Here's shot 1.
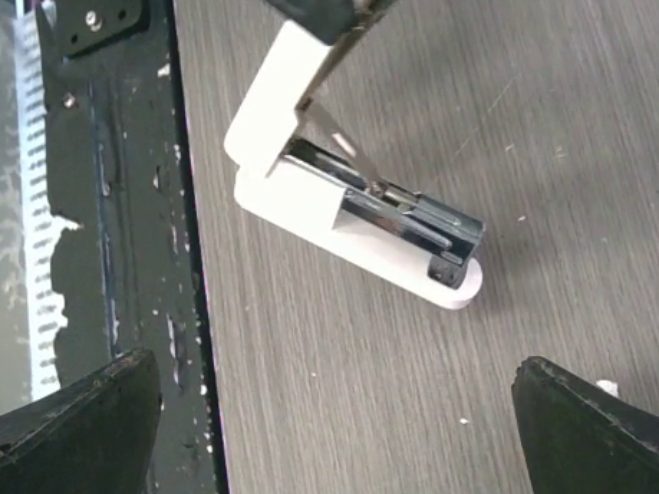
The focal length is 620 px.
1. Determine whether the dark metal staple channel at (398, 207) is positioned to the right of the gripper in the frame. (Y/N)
Y
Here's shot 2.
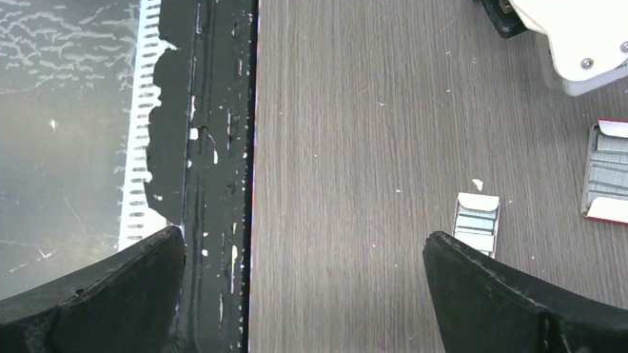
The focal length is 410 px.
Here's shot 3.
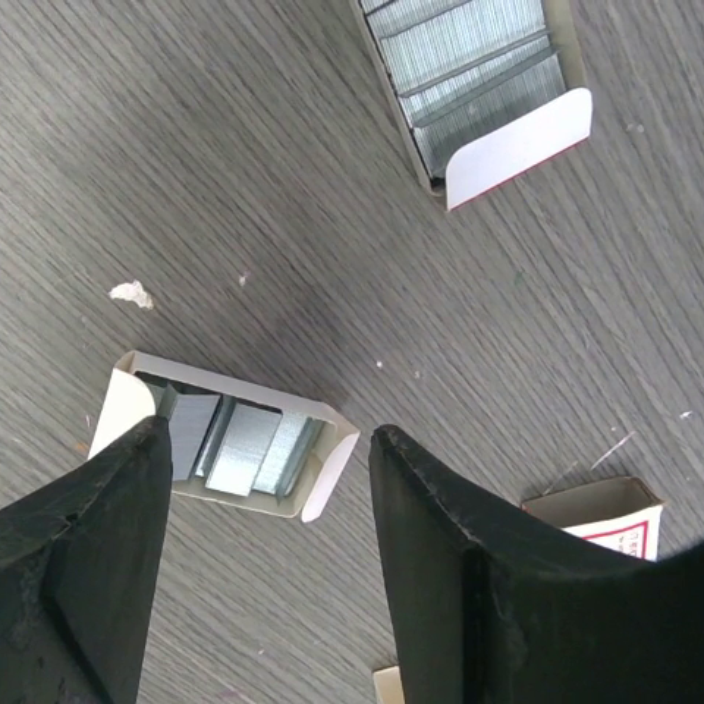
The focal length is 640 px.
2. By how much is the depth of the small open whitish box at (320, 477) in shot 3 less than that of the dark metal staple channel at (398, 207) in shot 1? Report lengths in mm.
65 mm
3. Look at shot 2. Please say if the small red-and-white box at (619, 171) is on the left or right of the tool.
right
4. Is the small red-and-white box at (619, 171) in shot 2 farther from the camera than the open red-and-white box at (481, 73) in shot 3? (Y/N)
Y
